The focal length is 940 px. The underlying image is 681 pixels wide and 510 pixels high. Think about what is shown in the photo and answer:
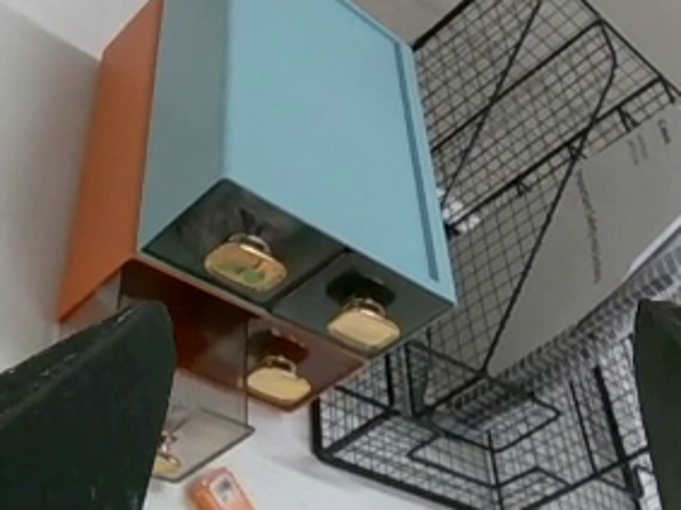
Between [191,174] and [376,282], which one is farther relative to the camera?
[376,282]

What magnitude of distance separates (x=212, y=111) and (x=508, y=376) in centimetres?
30.3

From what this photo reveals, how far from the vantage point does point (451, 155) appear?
0.857 m

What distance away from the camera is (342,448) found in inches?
24.49

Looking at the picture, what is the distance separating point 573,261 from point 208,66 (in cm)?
31.1

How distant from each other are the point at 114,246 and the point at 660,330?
400 millimetres

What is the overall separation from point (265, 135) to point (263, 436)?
19.8 cm

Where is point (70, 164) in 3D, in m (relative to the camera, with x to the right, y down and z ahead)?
(-0.163, -0.055, 0.589)

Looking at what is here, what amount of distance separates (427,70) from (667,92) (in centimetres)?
21.1

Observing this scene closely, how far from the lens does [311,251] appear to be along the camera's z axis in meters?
0.479

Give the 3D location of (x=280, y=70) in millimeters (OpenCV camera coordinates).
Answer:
(-32, -102, 523)

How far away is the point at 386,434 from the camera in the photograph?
657 mm

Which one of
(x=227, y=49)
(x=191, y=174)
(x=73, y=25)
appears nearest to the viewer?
(x=191, y=174)

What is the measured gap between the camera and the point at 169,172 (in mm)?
482

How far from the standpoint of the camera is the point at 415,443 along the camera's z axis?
67.6 cm

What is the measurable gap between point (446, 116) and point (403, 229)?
36.1 cm

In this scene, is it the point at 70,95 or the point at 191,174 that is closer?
the point at 191,174

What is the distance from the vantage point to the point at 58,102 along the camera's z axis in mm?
611

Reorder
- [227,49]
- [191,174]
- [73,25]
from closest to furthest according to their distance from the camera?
[191,174] < [227,49] < [73,25]

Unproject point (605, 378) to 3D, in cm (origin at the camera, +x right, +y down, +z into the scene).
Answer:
(27.2, 12.7, 95.1)

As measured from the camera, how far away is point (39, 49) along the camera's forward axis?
24.61 inches

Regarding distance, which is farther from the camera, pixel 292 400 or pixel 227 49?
pixel 292 400

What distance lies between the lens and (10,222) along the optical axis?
0.533 meters
